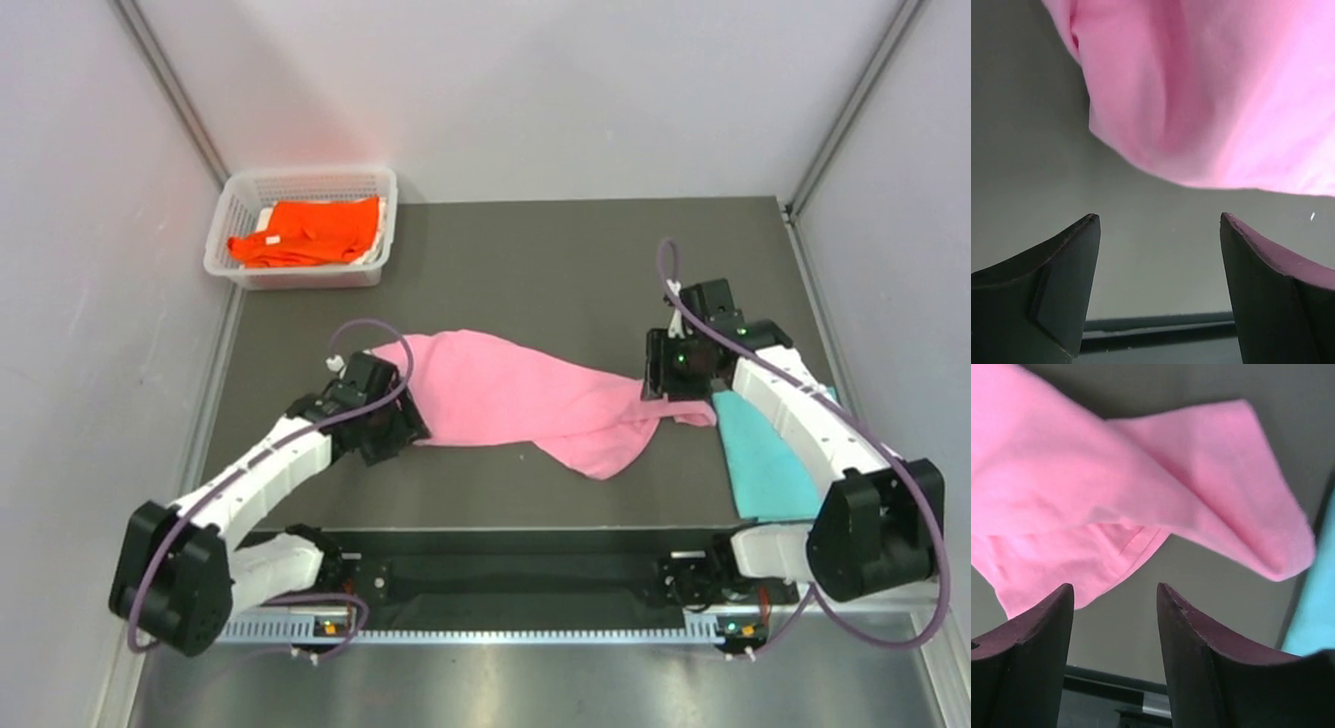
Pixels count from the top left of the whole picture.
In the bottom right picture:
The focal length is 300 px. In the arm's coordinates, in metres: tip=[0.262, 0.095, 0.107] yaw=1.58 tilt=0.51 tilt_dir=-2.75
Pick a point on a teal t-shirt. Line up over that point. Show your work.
Teal t-shirt: pixel (1334, 576)
Where the gripper would land: (1140, 528)
Error right in the image ≈ 0.139 m
Error up in the image ≈ -0.019 m
Image right, in the arm's axes = (cos(yaw), sin(yaw)) = (cos(1.58), sin(1.58)) = (-0.009, 1.000)
Image up, in the arm's axes = (-sin(yaw), cos(yaw)) = (-1.000, -0.009)
Move = error right · image right + error up · image up = 0.139 · (-0.009, 1.000) + (-0.019) · (-1.000, -0.009) = (0.018, 0.139) m
Target = tip + move = (0.262, 0.095) + (0.018, 0.139) = (0.280, 0.234) m
Length of the move = √(0.018² + 0.139²) = 0.140 m
Lined up before the move (within 0.02 m)? 0.140 ≥ 0.02, so no
